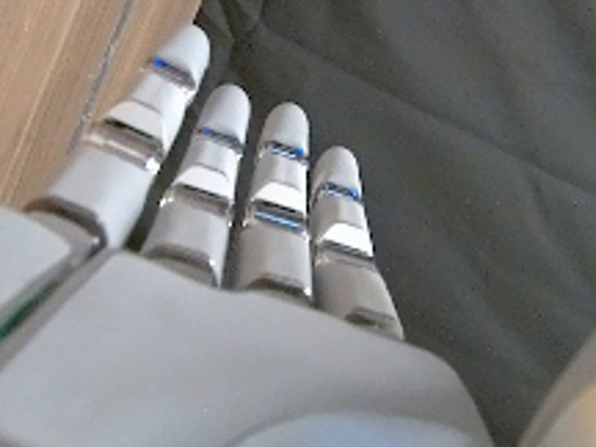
Looking at this photo, is pixel (6,78) or pixel (442,211) farther from where the picture was taken? Tell me briefly.
Pixel (442,211) lies farther out.
What depth does the camera see pixel (368,122) at? Tell me briefly.
Close to 70.4 cm.
Quick one: depth of pixel (470,257)? Tell me briefly.
Pixel (470,257) sits about 75.4 cm away.
How far is pixel (495,398) from where the picture was taken? Tell me briefly.
I'd estimate 80.3 cm.
Estimate the real-world distance between pixel (6,78) and pixel (442,211). Tell me briefly.
My estimate is 56.1 cm.
